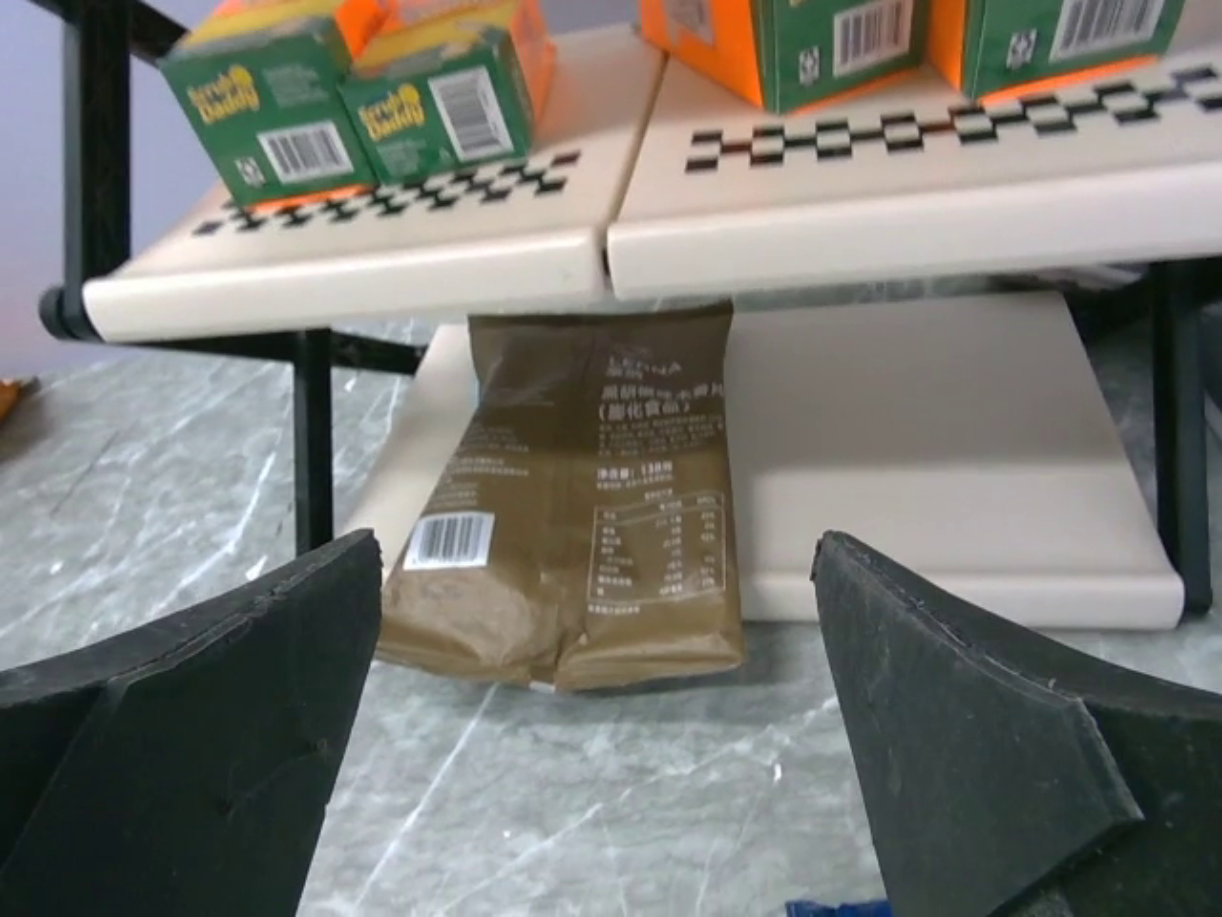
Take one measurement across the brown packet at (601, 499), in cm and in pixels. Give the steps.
Physical size ≈ 17.0 cm
Endpoints: (426, 506), (729, 494)
Size in pixels = sqrt((729 - 426)^2 + (506 - 494)^2) = 303 px
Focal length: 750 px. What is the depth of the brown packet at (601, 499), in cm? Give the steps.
Distance = focal length * physical size / size in pixels = 750 * 17.0 / 303 = 42.1 cm
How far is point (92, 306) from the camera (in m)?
0.316
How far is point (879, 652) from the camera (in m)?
0.114
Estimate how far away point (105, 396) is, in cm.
71.7
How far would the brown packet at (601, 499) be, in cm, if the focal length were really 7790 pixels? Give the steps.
Distance = focal length * physical size / size in pixels = 7790 * 17.0 / 303 = 437.1 cm
